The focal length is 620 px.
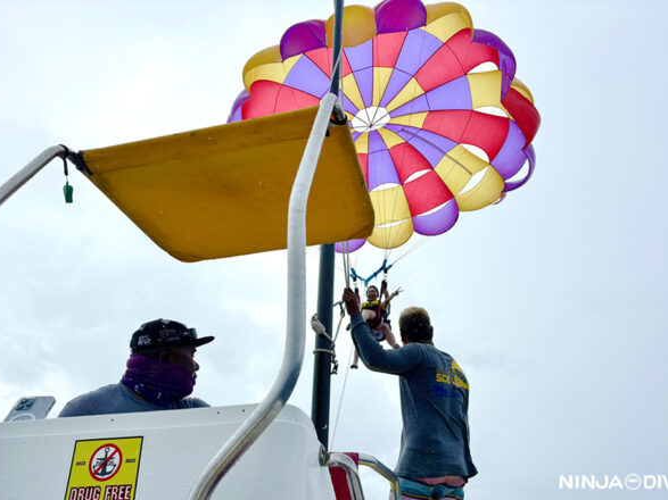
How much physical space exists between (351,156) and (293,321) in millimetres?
1279

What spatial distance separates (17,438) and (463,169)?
572 centimetres

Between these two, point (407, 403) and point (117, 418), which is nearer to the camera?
point (117, 418)

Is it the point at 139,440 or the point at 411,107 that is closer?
the point at 139,440

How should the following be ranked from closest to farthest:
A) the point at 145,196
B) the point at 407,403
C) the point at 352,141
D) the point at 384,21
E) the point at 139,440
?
the point at 139,440
the point at 352,141
the point at 145,196
the point at 407,403
the point at 384,21

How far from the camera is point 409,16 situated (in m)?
6.14

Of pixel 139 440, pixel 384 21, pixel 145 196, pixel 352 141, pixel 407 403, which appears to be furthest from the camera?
pixel 384 21

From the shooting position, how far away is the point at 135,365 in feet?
8.80

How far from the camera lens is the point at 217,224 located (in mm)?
3214

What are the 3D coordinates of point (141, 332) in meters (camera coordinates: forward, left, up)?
(2.78, 0.87, -0.37)

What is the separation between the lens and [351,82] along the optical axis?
6.62 m

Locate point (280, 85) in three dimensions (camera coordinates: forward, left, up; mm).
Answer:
(6558, 568, 1745)

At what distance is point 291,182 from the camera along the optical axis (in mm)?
2829

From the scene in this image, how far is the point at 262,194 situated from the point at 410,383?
1420 millimetres

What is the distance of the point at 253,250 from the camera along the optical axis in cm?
341

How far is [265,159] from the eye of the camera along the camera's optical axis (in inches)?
106

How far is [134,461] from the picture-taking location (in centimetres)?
178

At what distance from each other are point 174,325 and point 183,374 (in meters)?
0.23

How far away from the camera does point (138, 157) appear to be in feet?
8.82

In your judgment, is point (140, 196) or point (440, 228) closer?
point (140, 196)

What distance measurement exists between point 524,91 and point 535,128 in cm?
54

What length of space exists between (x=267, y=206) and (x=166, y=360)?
2.87ft

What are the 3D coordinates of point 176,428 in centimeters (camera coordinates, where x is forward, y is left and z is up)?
(178, 45, -52)
